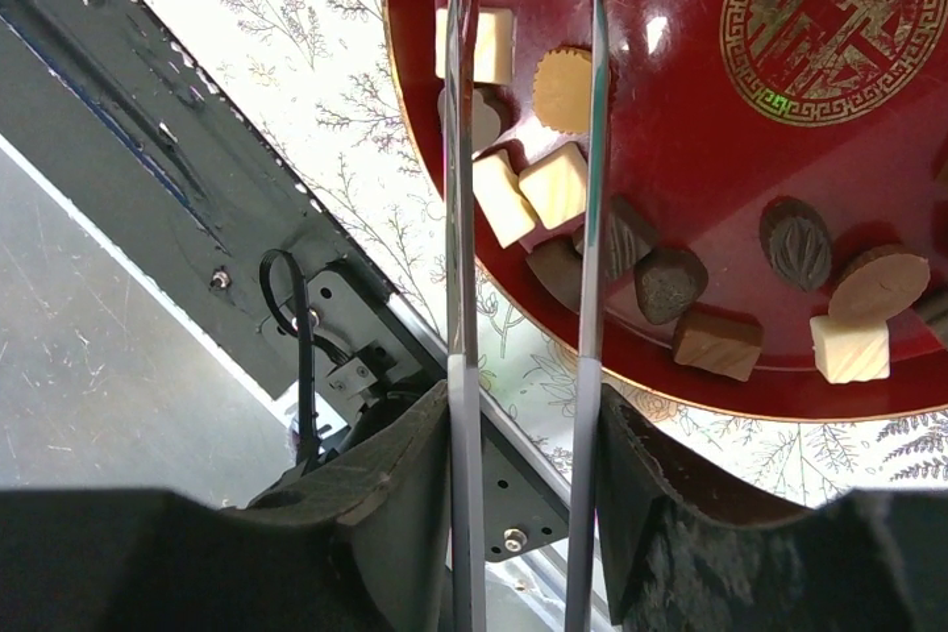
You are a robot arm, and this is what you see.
Q1. Should the camera swing left or right to carry the red plate located at (911, 69) away from the centre of the view?
A1. left

Q2. For a person standing where the camera is and facing the same way, which hand, left or right, is farther from the red plate located at (911, 69)?
A2. left

